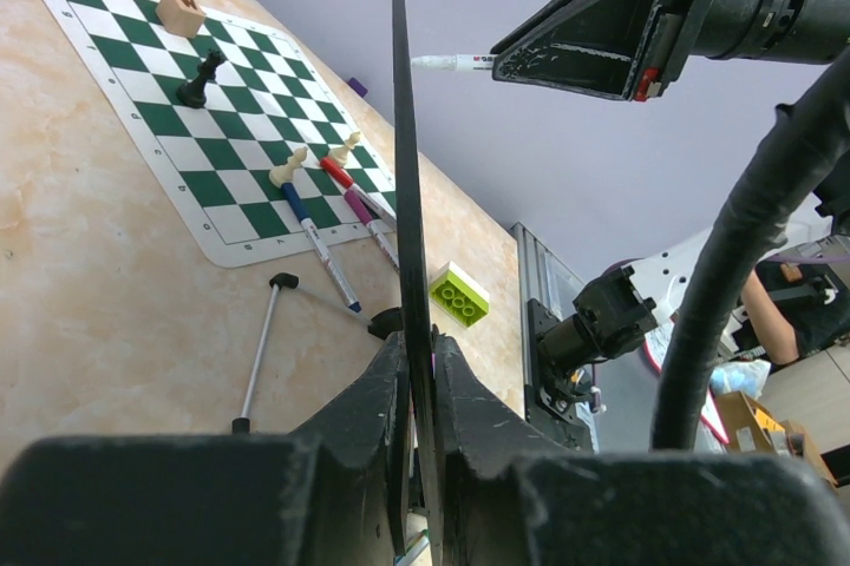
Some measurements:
Compared with the jaws, the marker at (329, 165) is further to the left in the image.
The direction the board at (211, 147) must move sideways to be horizontally centred in the image is right.
